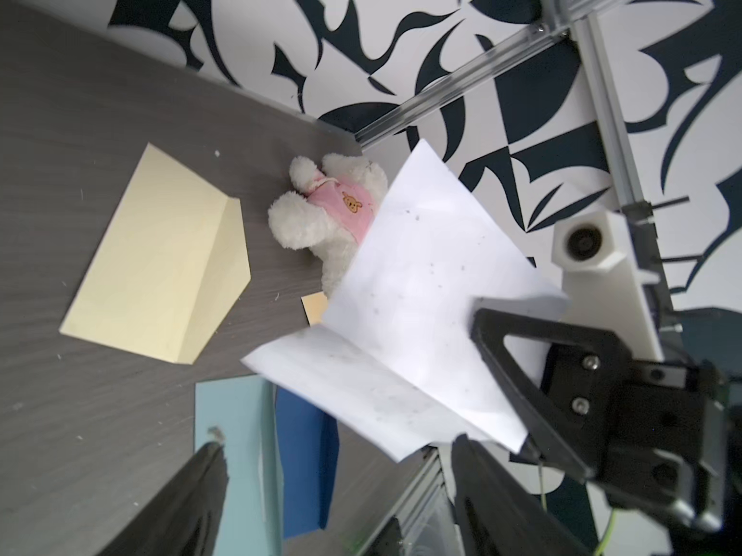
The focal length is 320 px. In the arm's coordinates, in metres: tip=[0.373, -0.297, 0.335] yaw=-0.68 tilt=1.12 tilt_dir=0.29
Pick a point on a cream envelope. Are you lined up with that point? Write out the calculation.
Cream envelope: at (168, 275)
Going straight down, the gripper lands at: (69, 427)
Offset right in the image: about 0.057 m
Offset up in the image: about 0.153 m
Image right, in the arm's axes = (cos(yaw), sin(yaw)) = (cos(-0.68), sin(-0.68)) = (0.778, -0.629)
Image up, in the arm's axes = (-sin(yaw), cos(yaw)) = (0.629, 0.778)
Move = offset right * image right + offset up * image up = 0.057 * (0.778, -0.629) + 0.153 * (0.629, 0.778) = (0.141, 0.083) m
New position = tip + move = (0.373, -0.297) + (0.141, 0.083) = (0.514, -0.214) m
Length of the move = sqrt(0.141^2 + 0.083^2) = 0.164 m
Lined up (within 0.02 m)? 0.164 >= 0.02, so no
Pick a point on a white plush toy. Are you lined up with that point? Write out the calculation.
White plush toy: at (322, 219)
Going straight down, the gripper lands at: (69, 427)
Offset right in the image: about 0.225 m
Offset up in the image: about 0.263 m
Image right, in the arm's axes = (cos(yaw), sin(yaw)) = (cos(-0.68), sin(-0.68)) = (0.778, -0.629)
Image up, in the arm's axes = (-sin(yaw), cos(yaw)) = (0.629, 0.778)
Move = offset right * image right + offset up * image up = 0.225 * (0.778, -0.629) + 0.263 * (0.629, 0.778) = (0.340, 0.063) m
New position = tip + move = (0.373, -0.297) + (0.340, 0.063) = (0.713, -0.234) m
Length of the move = sqrt(0.340^2 + 0.063^2) = 0.346 m
Lined up (within 0.02 m)? 0.346 >= 0.02, so no
